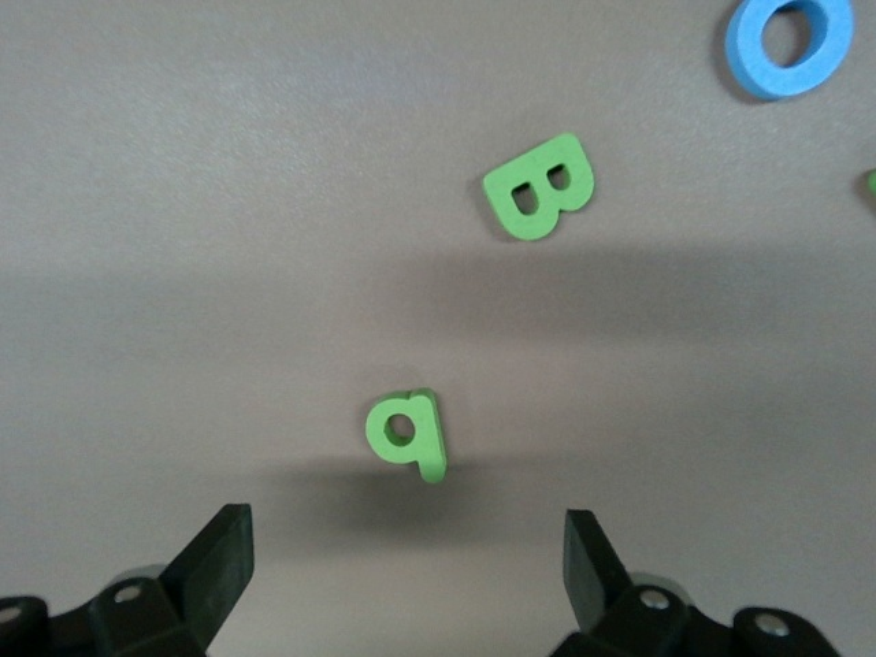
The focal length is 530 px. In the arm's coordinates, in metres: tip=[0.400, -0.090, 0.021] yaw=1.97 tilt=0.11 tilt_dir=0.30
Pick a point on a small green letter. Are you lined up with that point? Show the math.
Small green letter: pixel (407, 434)
Spot straight below the gripper: (414, 490)
Error right in the image ≈ -0.002 m
Error up in the image ≈ 0.021 m
Image right, in the arm's axes = (cos(yaw), sin(yaw)) = (cos(1.97), sin(1.97)) = (-0.389, 0.921)
Image up, in the arm's axes = (-sin(yaw), cos(yaw)) = (-0.921, -0.389)
Move = error right × image right + error up × image up = -0.002 × (-0.389, 0.921) + 0.021 × (-0.921, -0.389) = (-0.019, -0.010) m
New position = tip + move = (0.400, -0.090) + (-0.019, -0.010) = (0.381, -0.100) m
Distance to move = √((-0.019)² + (-0.010)²) = 0.021 m
Lined up (within 0.02 m)? 0.021 ≥ 0.02, so no
